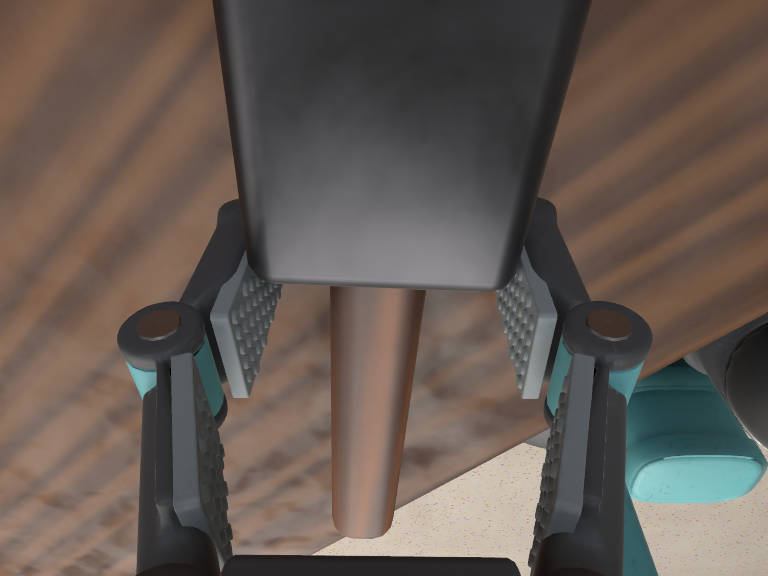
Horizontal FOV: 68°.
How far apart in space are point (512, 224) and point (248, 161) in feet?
0.159

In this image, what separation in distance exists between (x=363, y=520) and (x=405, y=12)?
178mm

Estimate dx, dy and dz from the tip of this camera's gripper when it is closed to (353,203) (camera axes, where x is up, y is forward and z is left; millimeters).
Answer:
(10, -36, 6)

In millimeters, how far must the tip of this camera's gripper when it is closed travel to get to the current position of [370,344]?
21

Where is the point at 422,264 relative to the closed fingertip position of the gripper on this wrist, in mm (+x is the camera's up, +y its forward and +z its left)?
(-1, -26, -7)

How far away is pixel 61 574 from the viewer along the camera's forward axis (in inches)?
13.95

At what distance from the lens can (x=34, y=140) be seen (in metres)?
0.172

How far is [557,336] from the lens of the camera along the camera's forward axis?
0.372 feet

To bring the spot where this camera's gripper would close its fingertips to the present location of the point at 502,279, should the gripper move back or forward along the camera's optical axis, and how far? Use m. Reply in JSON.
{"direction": "back", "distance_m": 0.023}

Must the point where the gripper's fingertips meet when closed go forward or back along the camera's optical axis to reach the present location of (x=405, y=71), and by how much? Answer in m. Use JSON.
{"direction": "back", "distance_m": 0.051}

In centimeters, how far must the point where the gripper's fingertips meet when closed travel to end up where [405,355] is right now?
2.6

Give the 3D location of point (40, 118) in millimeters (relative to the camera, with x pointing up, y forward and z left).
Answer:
(50, 167, 102)

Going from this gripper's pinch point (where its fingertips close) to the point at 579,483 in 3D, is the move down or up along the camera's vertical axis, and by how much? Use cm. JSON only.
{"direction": "down", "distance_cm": 3.2}

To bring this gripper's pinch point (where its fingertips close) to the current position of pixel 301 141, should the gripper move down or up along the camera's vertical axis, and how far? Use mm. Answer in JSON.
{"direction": "up", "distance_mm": 19}

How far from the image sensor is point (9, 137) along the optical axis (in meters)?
0.171

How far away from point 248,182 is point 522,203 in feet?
0.159

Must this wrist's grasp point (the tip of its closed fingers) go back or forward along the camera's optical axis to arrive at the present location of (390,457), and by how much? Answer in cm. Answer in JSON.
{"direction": "forward", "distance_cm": 4.4}

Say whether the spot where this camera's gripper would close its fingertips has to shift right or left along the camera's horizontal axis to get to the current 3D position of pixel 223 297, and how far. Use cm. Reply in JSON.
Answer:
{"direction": "left", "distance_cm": 3.2}

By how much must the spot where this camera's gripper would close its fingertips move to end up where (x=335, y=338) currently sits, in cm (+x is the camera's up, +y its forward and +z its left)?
(-1.8, 1.0, 1.3)

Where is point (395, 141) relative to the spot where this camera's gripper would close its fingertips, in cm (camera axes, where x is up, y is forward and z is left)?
(1.9, -4.4, -0.1)
